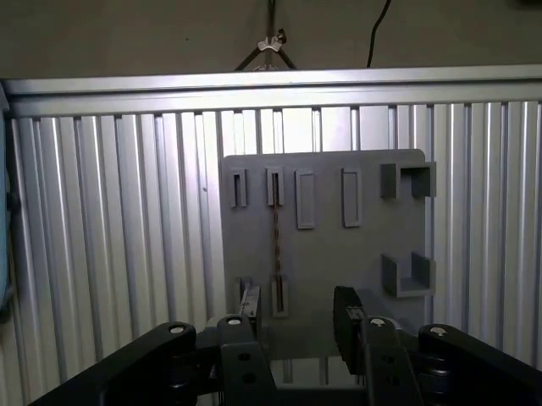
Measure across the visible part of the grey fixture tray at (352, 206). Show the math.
True size ≈ 21.4 cm
Edges: (326, 152), (334, 354)
Size in pixels = √((334 − 326)² + (354 − 152)²) = 202 px
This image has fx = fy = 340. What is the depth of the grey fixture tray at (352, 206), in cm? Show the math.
Depth = focal length × true size / size in pixels = 340 × 21.4 / 202 = 36.0 cm
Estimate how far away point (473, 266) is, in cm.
35.8
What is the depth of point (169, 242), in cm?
34.3
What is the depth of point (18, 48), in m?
1.040
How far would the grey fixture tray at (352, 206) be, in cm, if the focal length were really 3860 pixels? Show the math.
Depth = focal length × true size / size in pixels = 3860 × 21.4 / 202 = 408.9 cm
